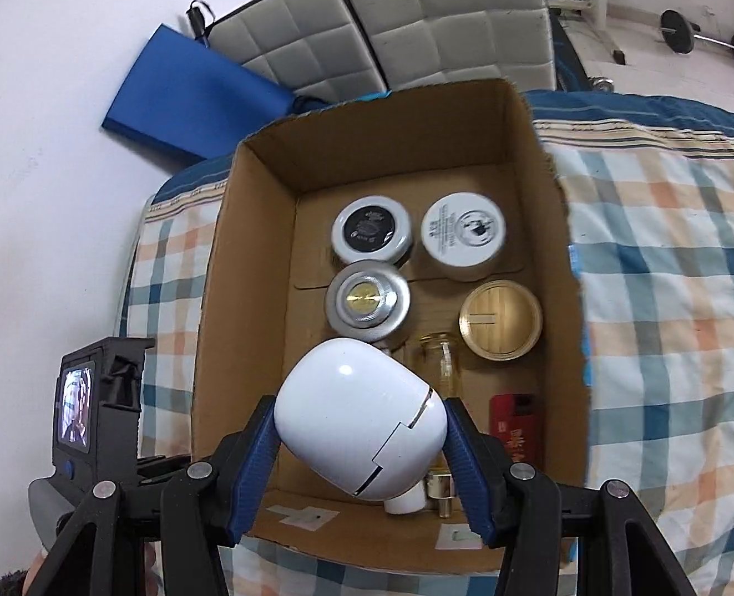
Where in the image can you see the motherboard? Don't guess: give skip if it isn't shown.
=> skip
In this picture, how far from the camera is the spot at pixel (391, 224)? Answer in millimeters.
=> 305 mm
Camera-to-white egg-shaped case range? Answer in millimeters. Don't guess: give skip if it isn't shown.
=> 100 mm
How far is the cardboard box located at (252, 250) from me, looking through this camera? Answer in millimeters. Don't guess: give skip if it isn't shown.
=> 304 mm
